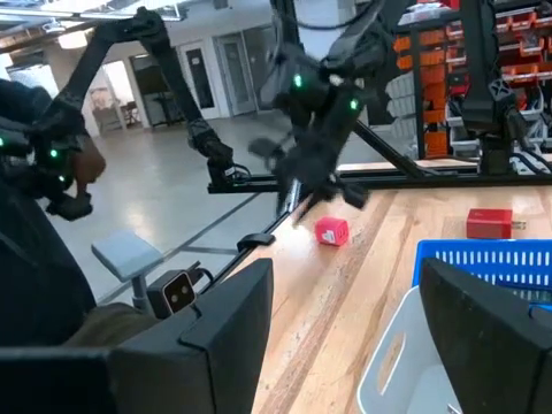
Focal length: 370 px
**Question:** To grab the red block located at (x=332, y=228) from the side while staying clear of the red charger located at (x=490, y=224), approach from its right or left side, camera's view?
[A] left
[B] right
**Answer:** [A]

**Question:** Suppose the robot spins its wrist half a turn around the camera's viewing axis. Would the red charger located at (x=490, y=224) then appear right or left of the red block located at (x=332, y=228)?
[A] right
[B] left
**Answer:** [B]

